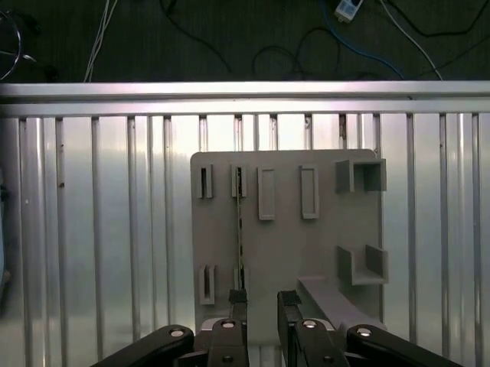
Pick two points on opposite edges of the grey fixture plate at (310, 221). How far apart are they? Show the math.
Real size ≈ 21.3 cm
Opposite edges: (194, 249), (381, 245)
Size in pixels = √((381 − 194)² + (249 − 245)²) = 187 px
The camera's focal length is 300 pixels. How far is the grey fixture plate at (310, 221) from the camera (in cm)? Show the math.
Distance from the camera = focal length × real size / size in pixels = 300 × 21.3 / 187 = 34.2 cm
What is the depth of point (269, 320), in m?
0.336
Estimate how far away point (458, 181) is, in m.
0.350
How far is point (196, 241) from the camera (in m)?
0.331
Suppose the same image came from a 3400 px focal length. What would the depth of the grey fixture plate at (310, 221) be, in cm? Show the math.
Distance from the camera = focal length × real size / size in pixels = 3400 × 21.3 / 187 = 387.3 cm
